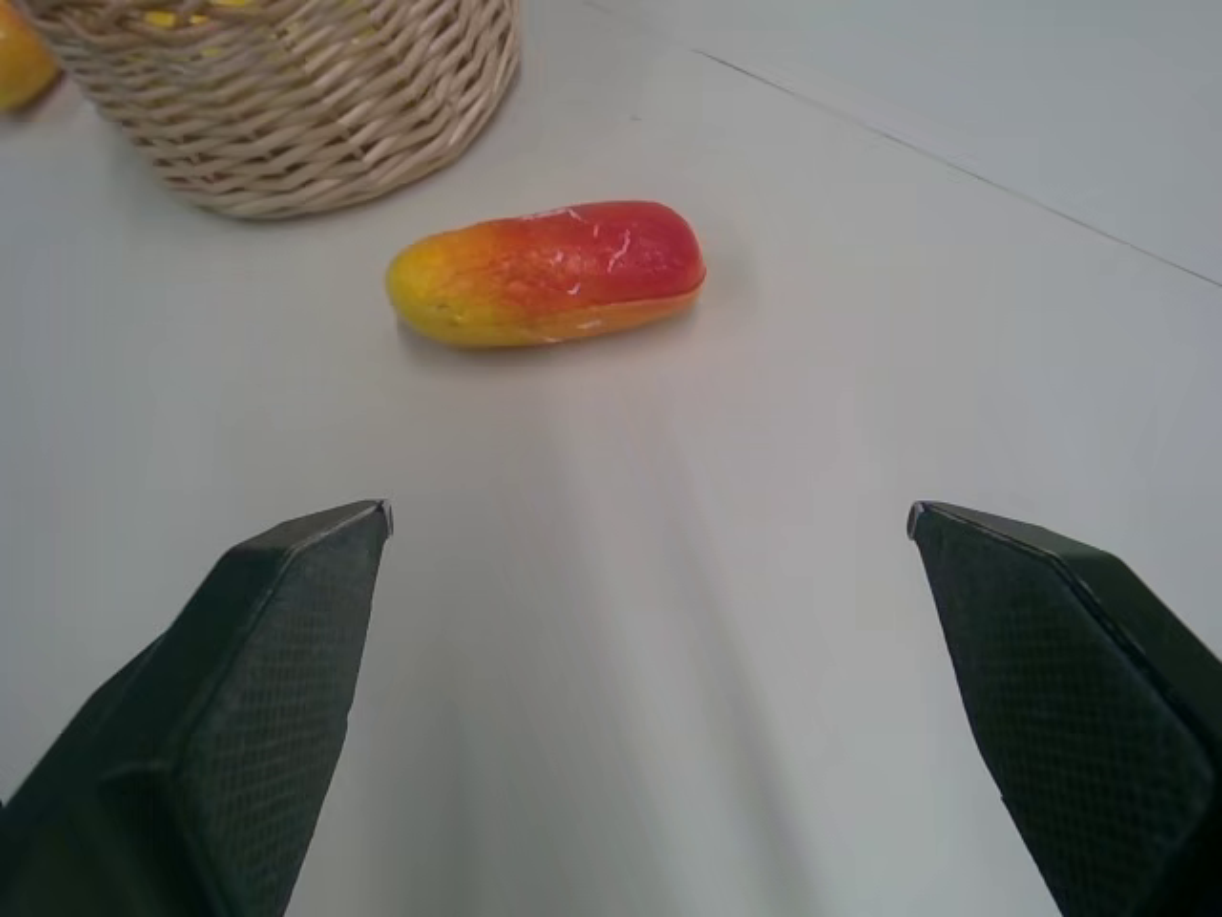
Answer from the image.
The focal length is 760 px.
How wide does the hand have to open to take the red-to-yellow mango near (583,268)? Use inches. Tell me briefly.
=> roughly 1.7 in
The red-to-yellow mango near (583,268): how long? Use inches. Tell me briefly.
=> I'd put the red-to-yellow mango near (583,268) at 4.2 in.
